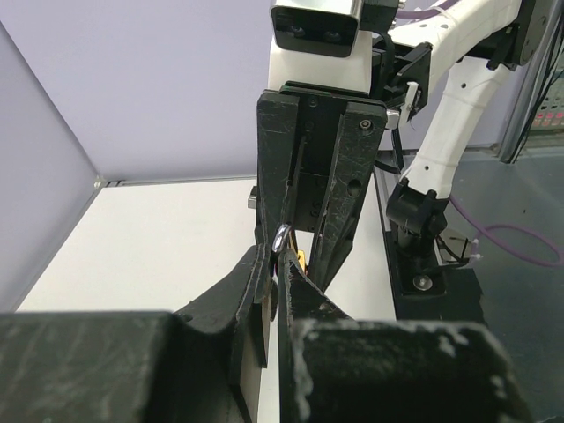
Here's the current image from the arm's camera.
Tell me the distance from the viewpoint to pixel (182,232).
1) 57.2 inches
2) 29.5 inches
2)
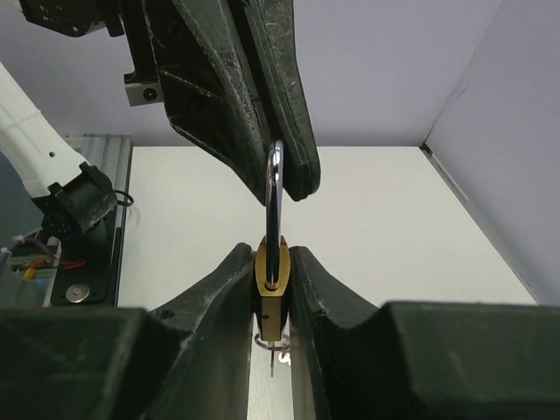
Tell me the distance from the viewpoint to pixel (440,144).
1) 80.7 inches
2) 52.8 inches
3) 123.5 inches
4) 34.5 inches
4)
